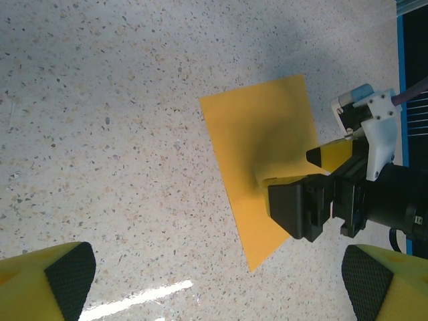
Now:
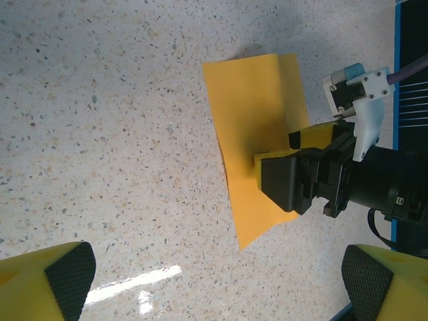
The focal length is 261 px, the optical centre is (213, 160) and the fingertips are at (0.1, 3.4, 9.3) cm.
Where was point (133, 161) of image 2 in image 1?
[143, 176]
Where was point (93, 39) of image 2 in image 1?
[106, 67]
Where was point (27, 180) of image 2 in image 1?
[48, 196]
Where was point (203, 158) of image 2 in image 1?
[209, 172]
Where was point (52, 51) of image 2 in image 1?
[70, 79]
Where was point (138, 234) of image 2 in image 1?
[148, 245]
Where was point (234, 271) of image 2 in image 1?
[242, 282]
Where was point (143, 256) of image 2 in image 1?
[153, 266]
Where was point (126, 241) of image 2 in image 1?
[137, 252]
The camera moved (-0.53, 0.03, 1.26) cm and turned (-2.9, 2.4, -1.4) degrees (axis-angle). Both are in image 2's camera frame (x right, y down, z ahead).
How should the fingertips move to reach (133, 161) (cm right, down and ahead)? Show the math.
Same point in image 1: (143, 176)
Lens distortion: small
Corrected for the turn = (143, 176) rotated by (2.9, -2.4, 1.4) degrees = (131, 161)
Parallax in x = 131 - 133 = -2 px, too small to triangulate
Depth ~ 20.0 cm
Right of the camera = (x - centre x) * depth / focal length = (133 - 213) * 20.0 / 261 = -6.1 cm
Down from the camera = (y - centre y) * depth / focal length = (161 - 160) * 20.0 / 261 = 0.1 cm
Offset = (right, down, depth) - fingertips = (-6.1, 0.1, 20.0) - (0.1, 3.4, 9.3) = (-6.2, -3.3, 10.7) cm
Would closing now pinch that exact spot? no
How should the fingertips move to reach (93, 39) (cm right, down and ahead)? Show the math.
Same point in image 1: (106, 67)
Lens distortion: small
Corrected for the turn = (106, 67) rotated by (2.9, -2.4, 1.4) degrees = (93, 47)
Parallax in y = 47 - 39 = 8 px, too small to triangulate
Depth ~ 18.0 cm
Right of the camera = (x - centre x) * depth / focal length = (93 - 213) * 18.0 / 261 = -8.3 cm
Down from the camera = (y - centre y) * depth / focal length = (39 - 160) * 18.0 / 261 = -8.3 cm
Offset = (right, down, depth) - fingertips = (-8.3, -8.3, 18.0) - (0.1, 3.4, 9.3) = (-8.4, -11.7, 8.7) cm
Would closing now pinch that exact spot? no
